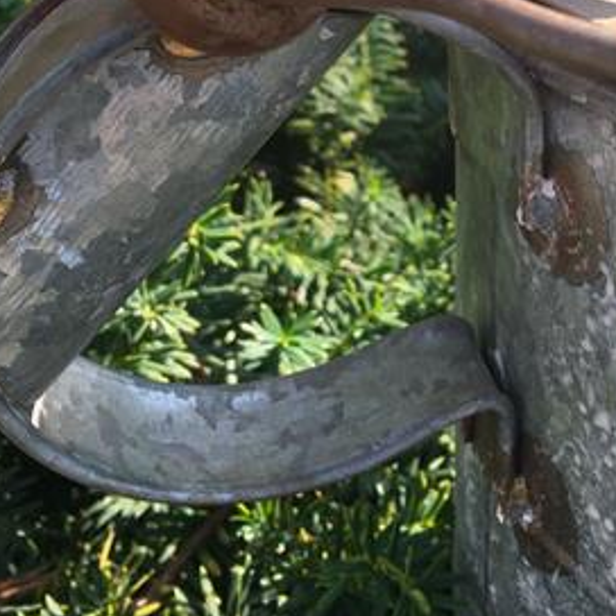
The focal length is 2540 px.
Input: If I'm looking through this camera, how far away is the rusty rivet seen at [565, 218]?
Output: 38.4cm.
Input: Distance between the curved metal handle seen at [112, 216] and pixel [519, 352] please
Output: 7.1cm.
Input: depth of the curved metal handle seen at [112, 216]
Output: 39.0cm.
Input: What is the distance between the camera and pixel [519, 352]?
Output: 41.2cm.
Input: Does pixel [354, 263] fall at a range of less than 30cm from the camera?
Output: No.
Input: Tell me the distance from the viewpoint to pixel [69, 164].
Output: 38.4cm.
